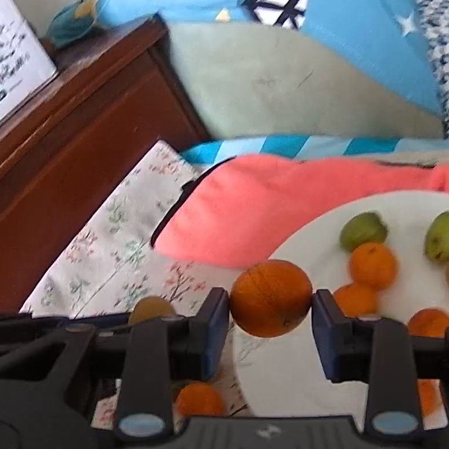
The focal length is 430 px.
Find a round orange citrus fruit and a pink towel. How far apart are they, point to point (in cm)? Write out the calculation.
Round orange citrus fruit: pixel (272, 298), depth ≈ 13.7 cm
Pink towel: pixel (230, 219), depth ≈ 37.4 cm
Gap in the image plane ≈ 3.6 cm
Depth gap = 37.4 - 13.7 = 23.7 cm
Distance = √(gap in the image plane² + depth gap²) = √(3.6² + 23.7²) = 24.0 cm
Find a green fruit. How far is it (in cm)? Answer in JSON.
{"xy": [448, 235], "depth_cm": 26.1}
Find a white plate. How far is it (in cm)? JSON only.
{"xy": [281, 378], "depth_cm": 25.4}
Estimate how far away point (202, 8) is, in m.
0.435
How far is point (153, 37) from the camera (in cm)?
48.9
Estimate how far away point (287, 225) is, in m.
0.348
